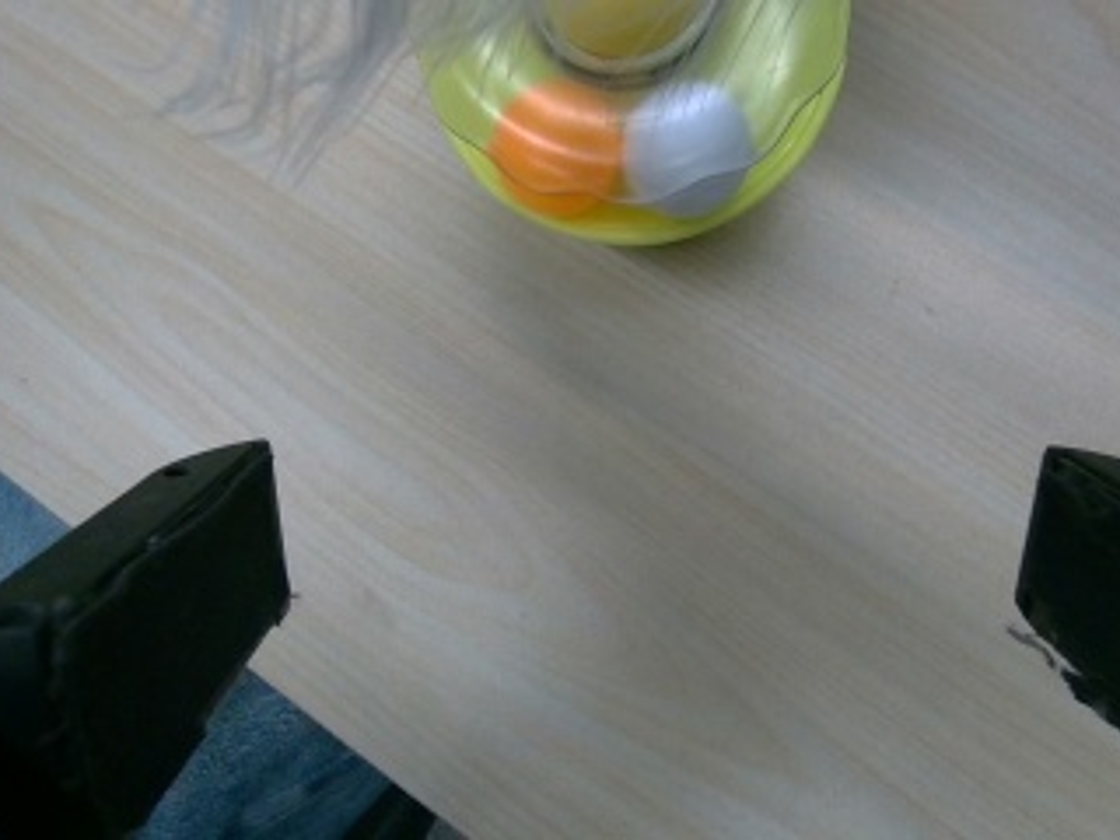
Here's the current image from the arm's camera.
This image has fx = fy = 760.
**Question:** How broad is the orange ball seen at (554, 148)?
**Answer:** 2.5 centimeters

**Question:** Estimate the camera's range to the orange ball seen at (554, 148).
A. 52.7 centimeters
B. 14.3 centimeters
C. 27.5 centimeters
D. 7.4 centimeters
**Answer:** B. 14.3 centimeters

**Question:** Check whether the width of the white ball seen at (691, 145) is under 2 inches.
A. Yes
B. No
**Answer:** A. Yes

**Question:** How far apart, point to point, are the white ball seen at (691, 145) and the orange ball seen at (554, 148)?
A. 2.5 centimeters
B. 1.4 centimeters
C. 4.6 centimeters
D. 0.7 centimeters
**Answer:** A. 2.5 centimeters

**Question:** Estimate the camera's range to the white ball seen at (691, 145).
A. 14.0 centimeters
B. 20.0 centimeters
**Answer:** A. 14.0 centimeters

